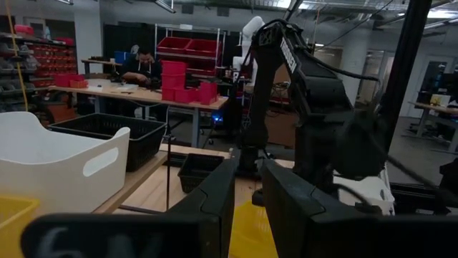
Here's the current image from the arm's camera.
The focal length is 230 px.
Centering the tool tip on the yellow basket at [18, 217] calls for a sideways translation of 16.8 centimeters to the left.
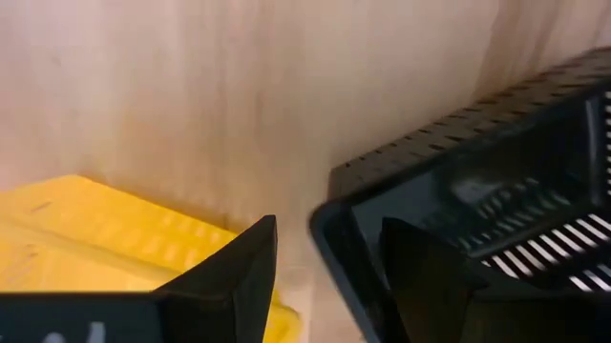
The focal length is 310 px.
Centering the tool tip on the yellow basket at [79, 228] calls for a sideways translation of 8.5 centimeters to the left.
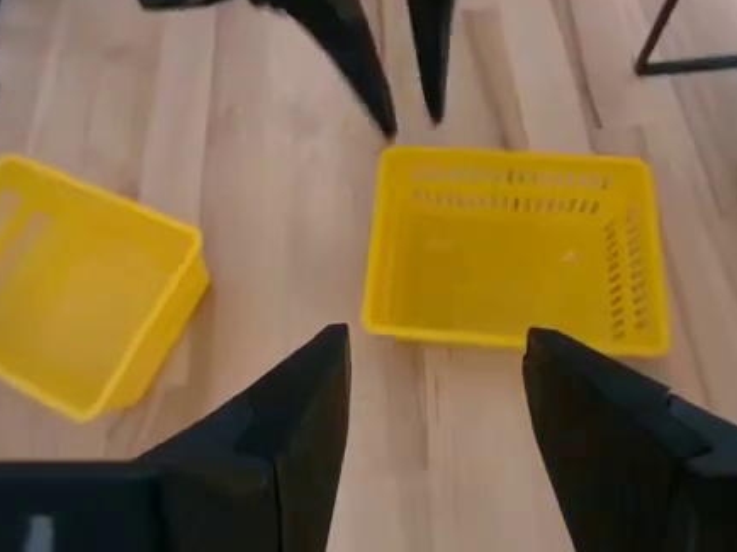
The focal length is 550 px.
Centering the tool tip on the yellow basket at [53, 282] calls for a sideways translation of 23.5 centimeters to the left.
